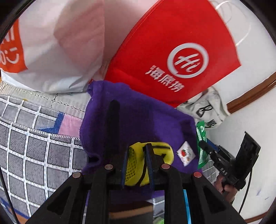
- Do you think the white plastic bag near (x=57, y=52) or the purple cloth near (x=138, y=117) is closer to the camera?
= white plastic bag
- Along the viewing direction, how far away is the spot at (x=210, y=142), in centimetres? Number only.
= 23.2
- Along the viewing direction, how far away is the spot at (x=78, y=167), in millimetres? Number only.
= 135
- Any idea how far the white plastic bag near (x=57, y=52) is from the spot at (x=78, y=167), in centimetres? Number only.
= 15.6
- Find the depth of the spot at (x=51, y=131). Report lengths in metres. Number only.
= 0.130
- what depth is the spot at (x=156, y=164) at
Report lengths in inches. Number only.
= 3.1
